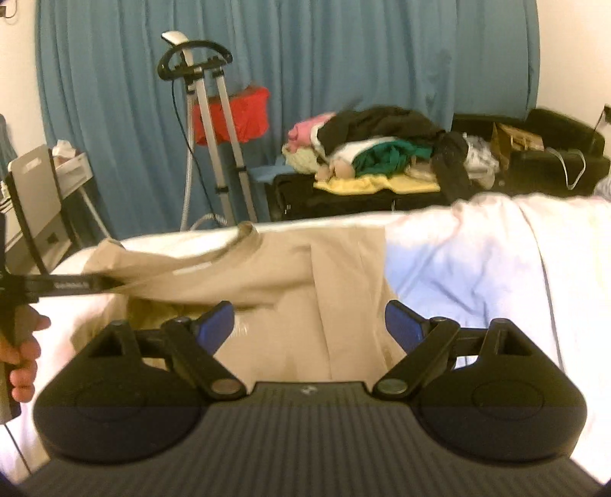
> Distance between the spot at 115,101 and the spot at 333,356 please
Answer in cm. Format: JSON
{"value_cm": 171.7}
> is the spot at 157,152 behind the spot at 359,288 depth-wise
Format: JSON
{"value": true}
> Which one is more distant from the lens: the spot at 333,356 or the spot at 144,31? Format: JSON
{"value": "spot at 144,31"}
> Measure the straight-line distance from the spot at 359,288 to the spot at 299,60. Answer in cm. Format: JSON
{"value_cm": 129.8}
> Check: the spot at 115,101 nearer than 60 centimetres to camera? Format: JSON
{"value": false}
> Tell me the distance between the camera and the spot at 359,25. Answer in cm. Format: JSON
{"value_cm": 110.7}
